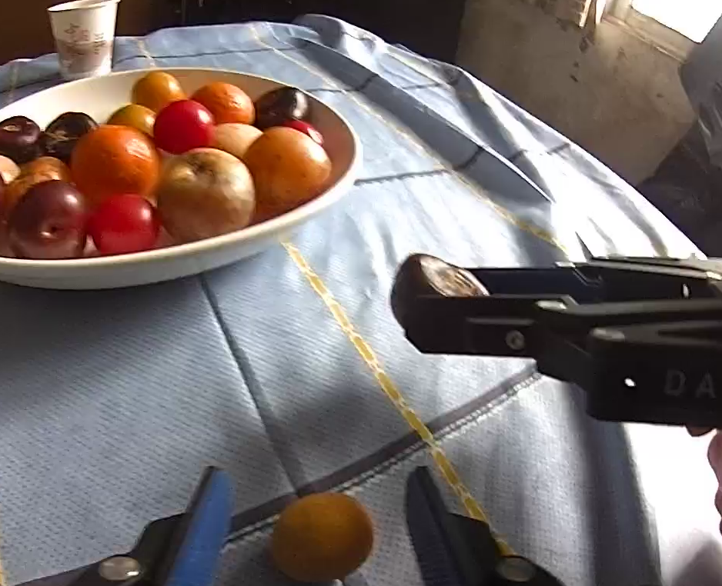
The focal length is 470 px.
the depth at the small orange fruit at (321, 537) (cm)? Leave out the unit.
11.1
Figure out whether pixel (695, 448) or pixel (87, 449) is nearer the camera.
pixel (87, 449)
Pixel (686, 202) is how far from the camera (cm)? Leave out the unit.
98.6
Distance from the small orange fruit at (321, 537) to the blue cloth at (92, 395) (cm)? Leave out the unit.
10.0
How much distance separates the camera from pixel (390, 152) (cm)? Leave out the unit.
34.8
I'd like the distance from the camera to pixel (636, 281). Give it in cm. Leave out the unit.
15.9
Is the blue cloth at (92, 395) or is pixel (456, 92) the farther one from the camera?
pixel (456, 92)
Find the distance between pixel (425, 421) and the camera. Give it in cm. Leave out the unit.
17.5
